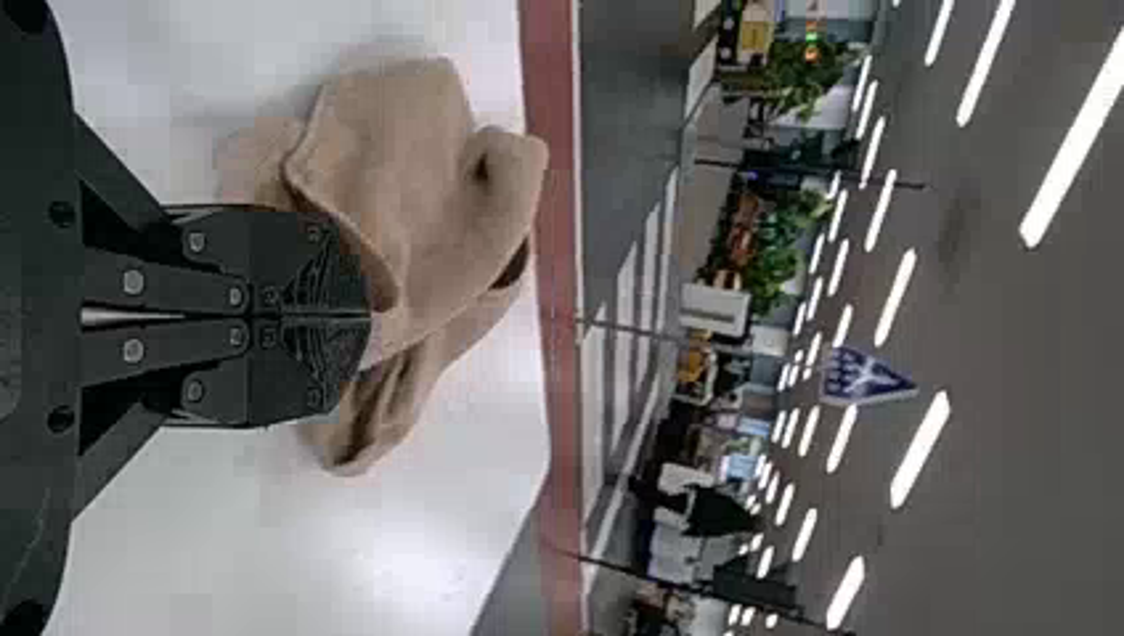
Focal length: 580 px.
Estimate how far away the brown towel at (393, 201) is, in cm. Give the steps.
True size ~ 22.1 cm
Endpoints: (347, 74), (451, 361)
Size in pixels = sqrt((451 - 347)**2 + (361 - 74)**2) = 305 px
Distance = focal length * true size / size in pixels = 580 * 22.1 / 305 = 42.0 cm
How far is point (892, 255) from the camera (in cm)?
719.2
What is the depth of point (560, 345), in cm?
374.7
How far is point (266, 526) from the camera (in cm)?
37.5
